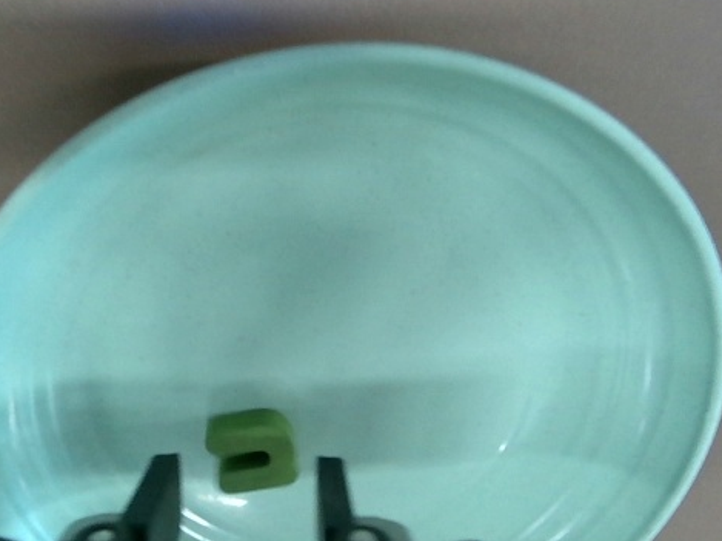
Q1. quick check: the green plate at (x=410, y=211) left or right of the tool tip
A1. Right.

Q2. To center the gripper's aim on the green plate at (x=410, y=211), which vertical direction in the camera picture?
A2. Up.

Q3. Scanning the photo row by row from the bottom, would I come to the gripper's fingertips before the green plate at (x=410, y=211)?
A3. Yes.

